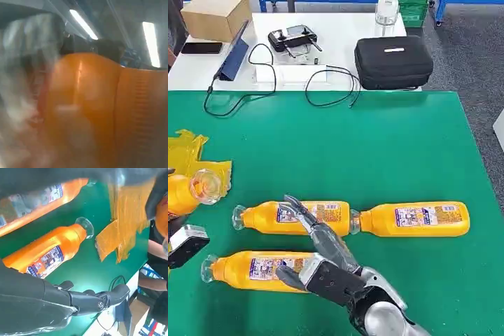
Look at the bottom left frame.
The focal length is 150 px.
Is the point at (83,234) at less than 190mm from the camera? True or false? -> false
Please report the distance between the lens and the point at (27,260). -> 30.4cm
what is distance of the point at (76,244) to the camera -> 38.2cm
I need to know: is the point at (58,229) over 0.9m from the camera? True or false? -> false
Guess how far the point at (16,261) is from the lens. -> 29.5cm
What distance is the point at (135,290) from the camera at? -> 104.7cm
